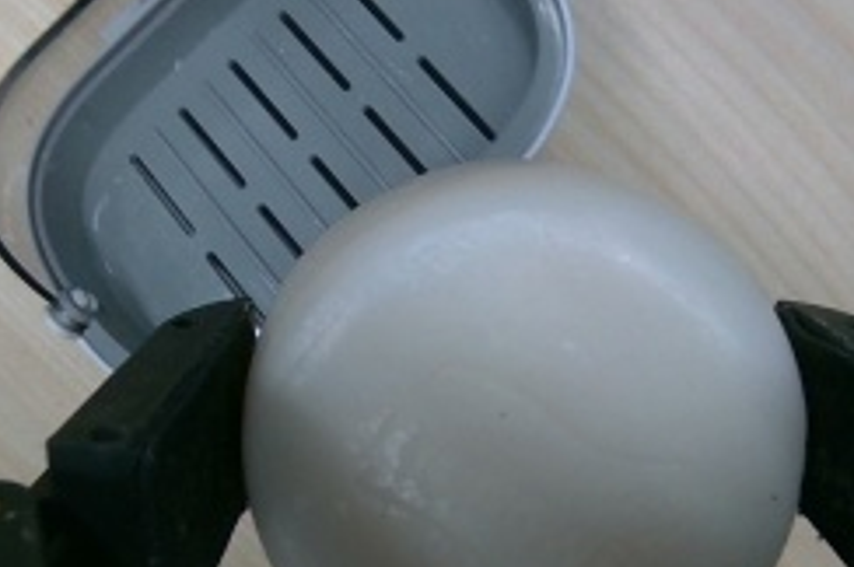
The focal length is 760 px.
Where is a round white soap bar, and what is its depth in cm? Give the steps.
Position in the image: (526, 397)
Endpoints: (246, 435), (803, 435)
Size in the image = 803 − 246 = 557 px
Physical size ≈ 6.1 cm
Distance from the camera = focal length × physical size ÷ size in the image = 760 × 6.1 ÷ 557 = 8.3 cm
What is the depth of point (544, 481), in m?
0.08
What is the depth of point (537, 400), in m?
0.08
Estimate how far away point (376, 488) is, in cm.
8.1
